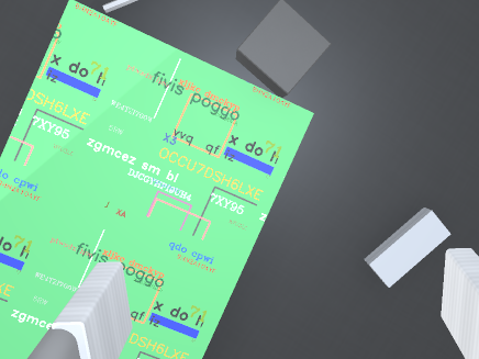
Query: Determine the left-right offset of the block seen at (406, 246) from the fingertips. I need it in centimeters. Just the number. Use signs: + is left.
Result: -8.8
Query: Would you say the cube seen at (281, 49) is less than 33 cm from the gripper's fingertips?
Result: Yes.
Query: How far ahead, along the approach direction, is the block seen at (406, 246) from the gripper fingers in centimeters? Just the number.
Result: 14.8
